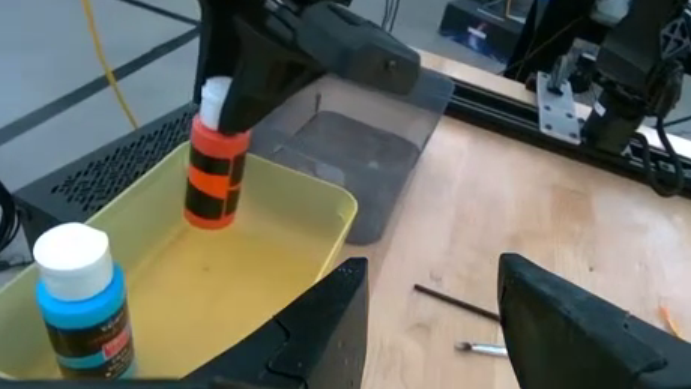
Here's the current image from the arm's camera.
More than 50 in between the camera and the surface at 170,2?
Yes
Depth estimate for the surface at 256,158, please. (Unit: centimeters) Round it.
35 cm
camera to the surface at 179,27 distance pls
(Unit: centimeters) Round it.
254 cm
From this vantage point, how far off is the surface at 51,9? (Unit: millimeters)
2415 mm
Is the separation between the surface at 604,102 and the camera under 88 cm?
Yes
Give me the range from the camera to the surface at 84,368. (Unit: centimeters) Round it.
24 cm
